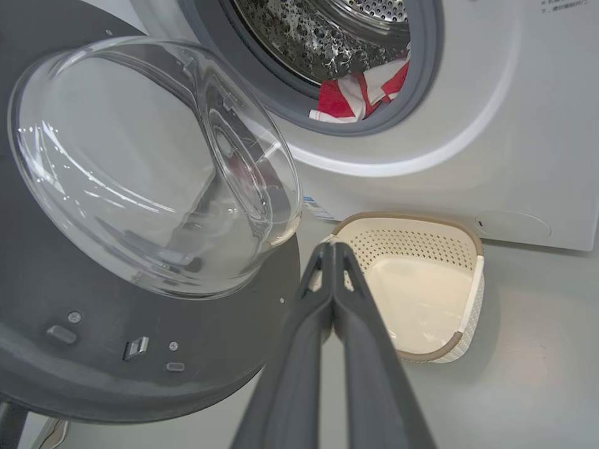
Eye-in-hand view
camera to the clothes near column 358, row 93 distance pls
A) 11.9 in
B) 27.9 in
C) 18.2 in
C)
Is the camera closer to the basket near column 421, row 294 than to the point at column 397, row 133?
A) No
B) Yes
A)
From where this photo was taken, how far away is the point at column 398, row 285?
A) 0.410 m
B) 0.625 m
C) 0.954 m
B)
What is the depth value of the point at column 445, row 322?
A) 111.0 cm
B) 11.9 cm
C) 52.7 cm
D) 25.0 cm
C)
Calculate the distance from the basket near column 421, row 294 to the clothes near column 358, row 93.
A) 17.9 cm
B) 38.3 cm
B)
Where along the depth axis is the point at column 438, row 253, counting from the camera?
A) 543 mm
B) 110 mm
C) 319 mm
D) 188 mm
A)
